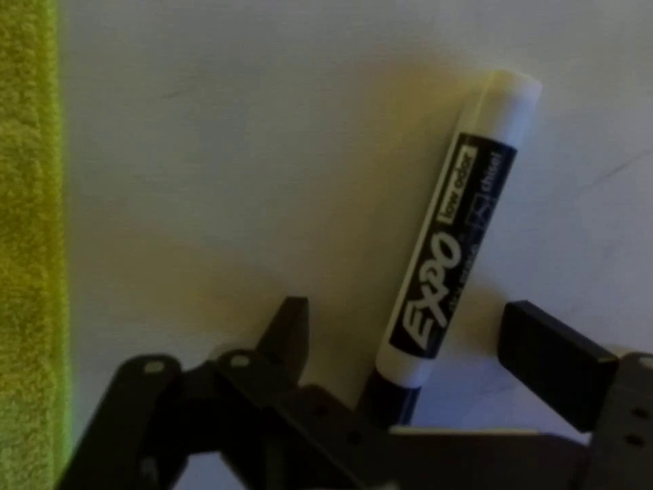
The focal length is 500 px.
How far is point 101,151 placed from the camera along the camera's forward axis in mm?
150

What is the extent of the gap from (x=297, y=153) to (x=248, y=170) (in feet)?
0.052

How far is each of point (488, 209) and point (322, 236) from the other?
0.162 ft

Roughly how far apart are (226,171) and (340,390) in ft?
0.262

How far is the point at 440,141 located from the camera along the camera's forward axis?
0.151m

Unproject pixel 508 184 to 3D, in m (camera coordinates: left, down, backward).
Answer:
(-0.055, -0.018, -0.153)

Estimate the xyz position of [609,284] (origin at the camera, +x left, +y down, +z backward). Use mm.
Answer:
(-88, 12, -159)

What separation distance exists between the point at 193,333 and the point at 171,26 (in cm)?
9.4

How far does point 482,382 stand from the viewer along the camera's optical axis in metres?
0.164

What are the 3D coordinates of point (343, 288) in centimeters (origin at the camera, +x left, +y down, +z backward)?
(-0.5, 1.4, -15.8)

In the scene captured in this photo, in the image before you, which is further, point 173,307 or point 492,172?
point 173,307

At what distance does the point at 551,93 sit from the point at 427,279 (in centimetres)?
6.6

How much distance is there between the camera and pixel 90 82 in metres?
0.146

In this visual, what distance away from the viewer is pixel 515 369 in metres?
0.152

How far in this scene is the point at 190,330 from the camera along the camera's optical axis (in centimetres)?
16.0

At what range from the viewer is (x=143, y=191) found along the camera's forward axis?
0.152 meters

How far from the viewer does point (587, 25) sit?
0.145 metres

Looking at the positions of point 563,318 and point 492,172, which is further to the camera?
point 563,318

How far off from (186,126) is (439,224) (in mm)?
80

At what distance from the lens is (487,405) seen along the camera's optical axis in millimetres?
166
